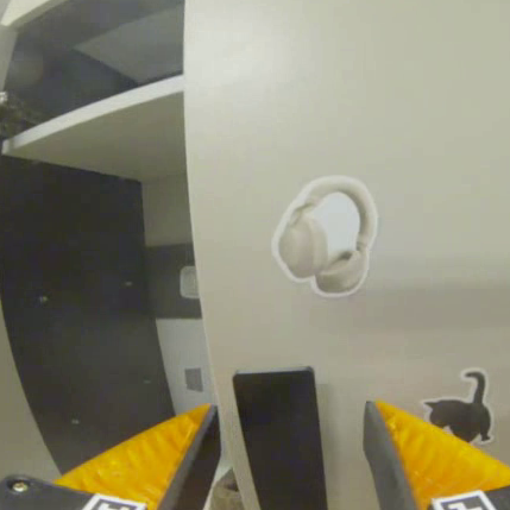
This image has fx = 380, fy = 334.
Query: What does the headphone sticker seen at (334, 269) measure across?
(a) 0.8 inches (b) 0.4 inches (c) 1.8 inches
Result: (c) 1.8 inches
Query: The cat sticker seen at (461, 415) and the headphone sticker seen at (334, 269): distance?
(a) 19.3 inches (b) 4.1 inches (c) 8.9 inches (d) 41.6 inches
Result: (b) 4.1 inches
Query: Where along the depth axis is the cat sticker seen at (461, 415), counting from the camera?
(a) 6.2 inches (b) 26.0 inches (c) 12.8 inches (d) 53.1 inches
Result: (a) 6.2 inches
